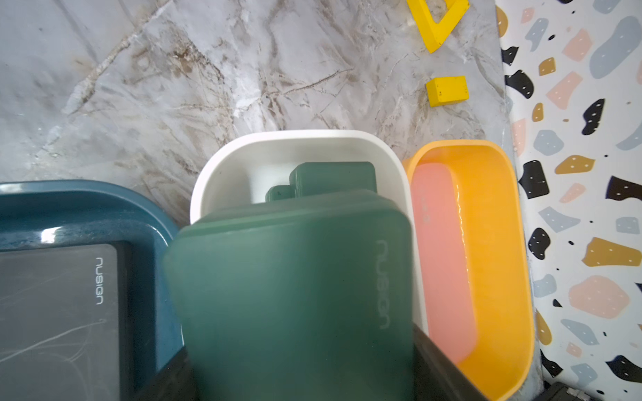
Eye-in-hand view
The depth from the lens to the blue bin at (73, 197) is 12cm.
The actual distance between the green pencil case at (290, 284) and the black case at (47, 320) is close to 17cm.
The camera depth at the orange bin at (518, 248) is 27cm.
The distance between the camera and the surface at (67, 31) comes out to 16cm.
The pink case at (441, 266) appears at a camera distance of 27cm.
